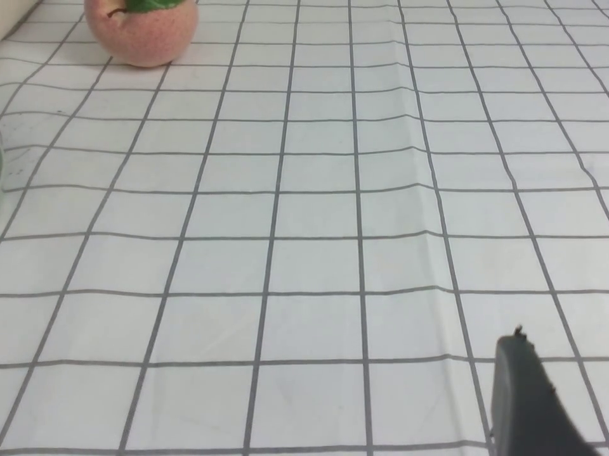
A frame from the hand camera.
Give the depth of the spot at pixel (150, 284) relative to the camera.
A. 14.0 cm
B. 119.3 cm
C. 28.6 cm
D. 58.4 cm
C
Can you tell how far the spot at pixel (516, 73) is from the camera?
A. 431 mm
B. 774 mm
A
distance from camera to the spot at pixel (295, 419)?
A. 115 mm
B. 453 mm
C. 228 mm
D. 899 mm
C
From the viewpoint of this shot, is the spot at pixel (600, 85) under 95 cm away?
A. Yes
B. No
A
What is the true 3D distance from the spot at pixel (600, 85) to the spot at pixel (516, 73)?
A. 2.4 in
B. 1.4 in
A
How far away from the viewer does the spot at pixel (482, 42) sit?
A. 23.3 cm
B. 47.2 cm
B
